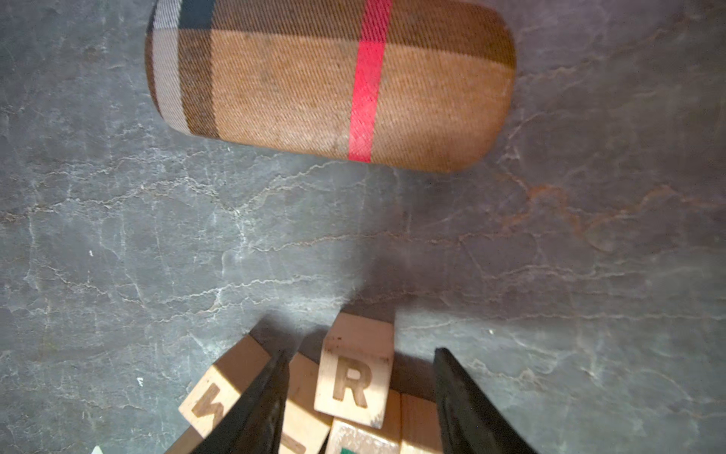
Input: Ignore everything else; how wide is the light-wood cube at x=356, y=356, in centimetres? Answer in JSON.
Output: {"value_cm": 3.1}
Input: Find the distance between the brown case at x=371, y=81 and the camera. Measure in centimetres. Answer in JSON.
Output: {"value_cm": 9.3}
